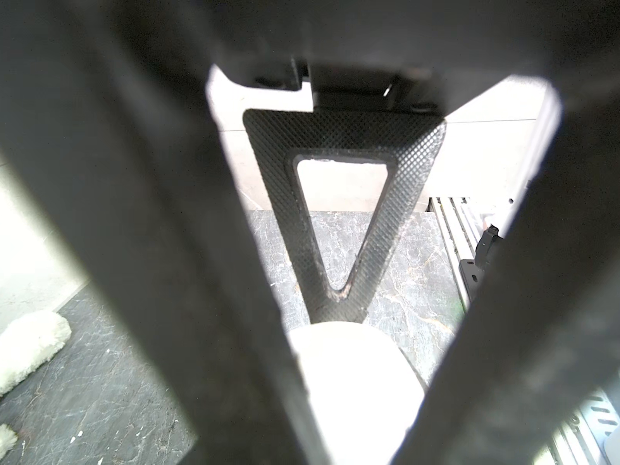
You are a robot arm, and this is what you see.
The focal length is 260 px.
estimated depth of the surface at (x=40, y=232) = 517 mm
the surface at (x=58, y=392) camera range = 399 mm
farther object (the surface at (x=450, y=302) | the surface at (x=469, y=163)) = the surface at (x=469, y=163)
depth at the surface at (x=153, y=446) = 329 mm
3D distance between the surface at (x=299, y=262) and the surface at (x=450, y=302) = 397 mm
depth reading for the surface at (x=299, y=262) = 98 mm
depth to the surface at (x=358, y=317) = 100 mm
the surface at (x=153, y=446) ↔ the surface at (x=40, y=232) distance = 428 mm
